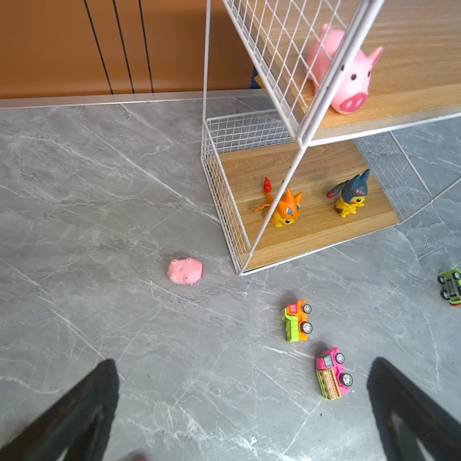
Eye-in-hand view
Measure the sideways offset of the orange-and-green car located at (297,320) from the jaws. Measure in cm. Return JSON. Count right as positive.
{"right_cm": 6.9}

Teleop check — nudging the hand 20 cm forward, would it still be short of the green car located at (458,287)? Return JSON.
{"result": true}

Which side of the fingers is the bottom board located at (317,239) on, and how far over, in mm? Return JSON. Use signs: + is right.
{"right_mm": 115}

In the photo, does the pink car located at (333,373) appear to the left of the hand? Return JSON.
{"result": false}

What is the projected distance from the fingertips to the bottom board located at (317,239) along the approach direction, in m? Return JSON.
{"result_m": 0.283}

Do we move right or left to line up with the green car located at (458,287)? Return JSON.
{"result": "right"}

